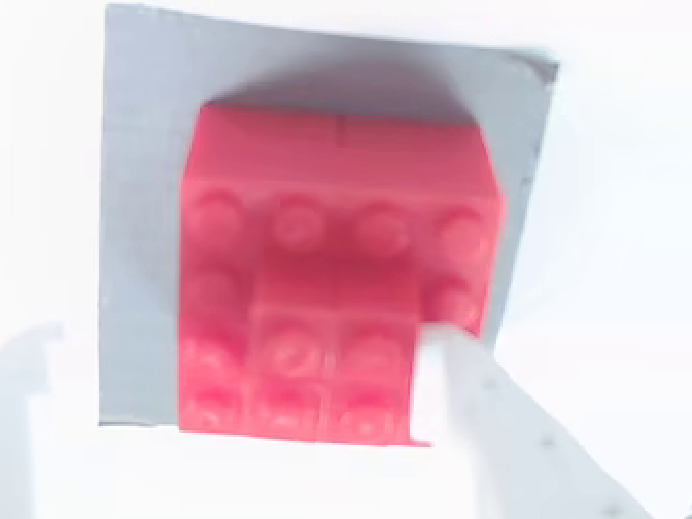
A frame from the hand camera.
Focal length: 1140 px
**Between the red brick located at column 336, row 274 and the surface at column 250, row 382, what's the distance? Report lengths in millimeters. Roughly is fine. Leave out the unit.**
15

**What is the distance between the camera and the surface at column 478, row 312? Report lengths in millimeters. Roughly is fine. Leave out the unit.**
116

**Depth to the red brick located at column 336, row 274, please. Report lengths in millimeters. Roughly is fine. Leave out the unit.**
110

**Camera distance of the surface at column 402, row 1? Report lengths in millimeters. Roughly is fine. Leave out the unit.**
120

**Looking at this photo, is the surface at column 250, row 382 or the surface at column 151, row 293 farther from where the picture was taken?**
surface at column 151, row 293

